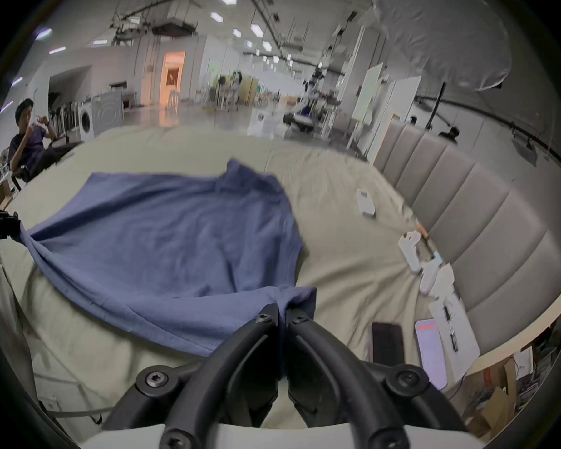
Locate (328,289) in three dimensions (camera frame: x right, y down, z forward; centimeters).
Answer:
(8.3, 11.2, 28.7)

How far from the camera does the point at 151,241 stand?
0.259 meters

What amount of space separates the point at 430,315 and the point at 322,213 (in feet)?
1.222

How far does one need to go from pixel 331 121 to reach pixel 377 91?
138.3cm

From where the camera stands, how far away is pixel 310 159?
76.9cm

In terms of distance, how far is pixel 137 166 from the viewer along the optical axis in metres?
0.455

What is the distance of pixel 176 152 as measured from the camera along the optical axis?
1.886ft

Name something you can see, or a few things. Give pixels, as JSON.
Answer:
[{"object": "padded headboard", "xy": [469, 217]}]

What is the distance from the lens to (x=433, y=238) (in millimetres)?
477

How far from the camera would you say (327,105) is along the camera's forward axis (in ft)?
10.712

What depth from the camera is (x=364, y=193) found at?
0.603m

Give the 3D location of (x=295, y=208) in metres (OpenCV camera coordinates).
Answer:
(0.038, -0.040, 0.445)

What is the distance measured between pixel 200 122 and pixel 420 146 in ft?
12.950

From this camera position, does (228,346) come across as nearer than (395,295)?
Yes

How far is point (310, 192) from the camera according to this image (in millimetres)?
528

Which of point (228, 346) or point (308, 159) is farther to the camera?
point (308, 159)

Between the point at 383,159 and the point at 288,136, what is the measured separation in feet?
8.048

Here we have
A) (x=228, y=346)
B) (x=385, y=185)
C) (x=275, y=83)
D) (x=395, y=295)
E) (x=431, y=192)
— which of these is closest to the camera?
(x=228, y=346)
